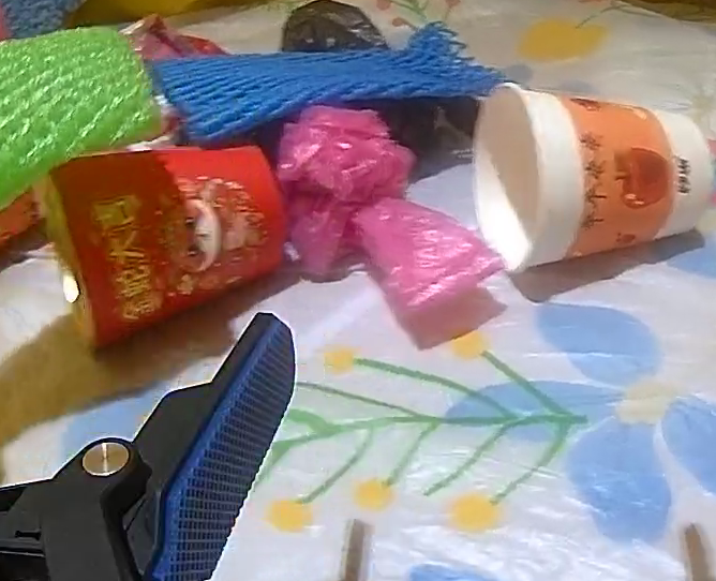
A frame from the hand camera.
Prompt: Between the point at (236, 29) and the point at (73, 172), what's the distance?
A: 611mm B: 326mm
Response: B

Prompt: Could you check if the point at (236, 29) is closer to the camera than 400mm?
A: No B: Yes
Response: A

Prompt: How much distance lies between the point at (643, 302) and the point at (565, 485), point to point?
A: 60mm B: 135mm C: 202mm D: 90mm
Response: D

